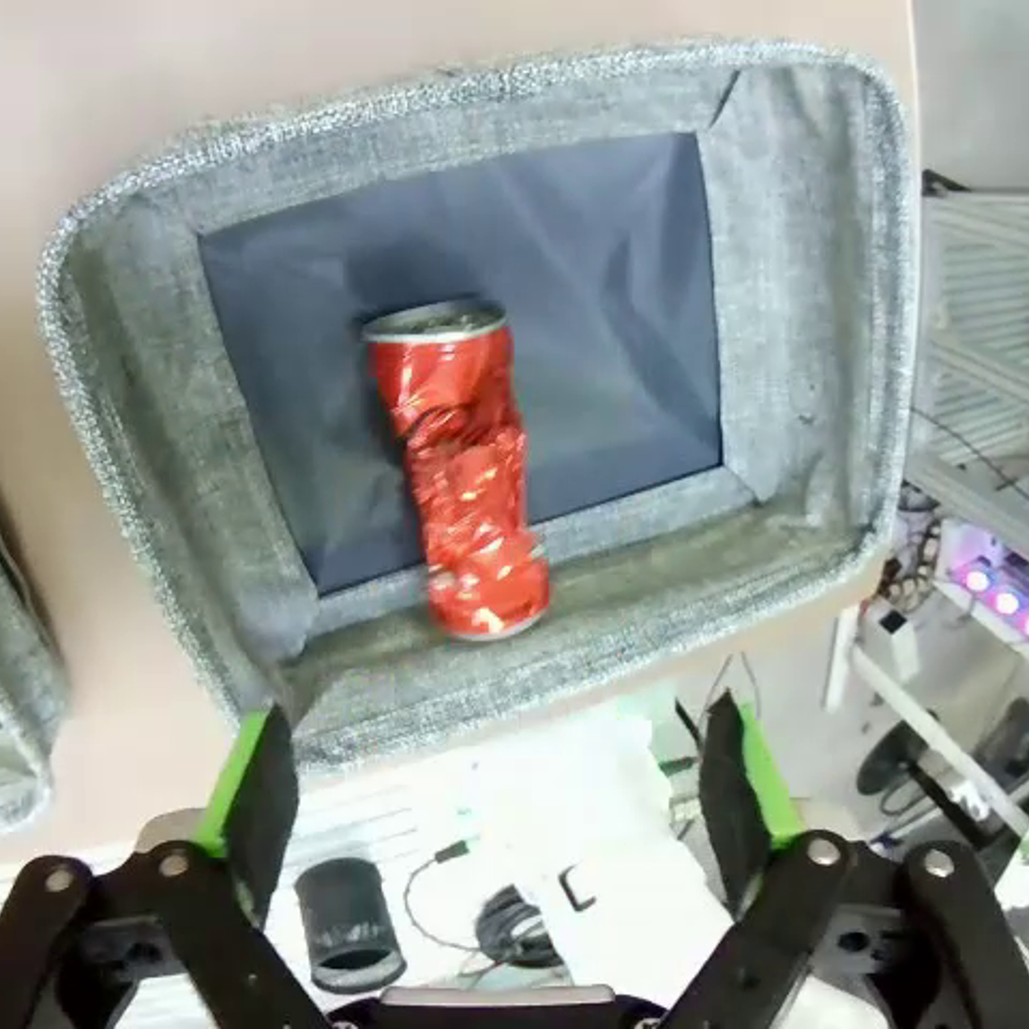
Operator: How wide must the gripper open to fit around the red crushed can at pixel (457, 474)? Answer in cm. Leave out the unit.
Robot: 4.2
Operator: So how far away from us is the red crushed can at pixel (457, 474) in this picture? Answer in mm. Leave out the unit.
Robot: 271
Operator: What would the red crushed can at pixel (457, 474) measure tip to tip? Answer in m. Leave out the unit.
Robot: 0.128
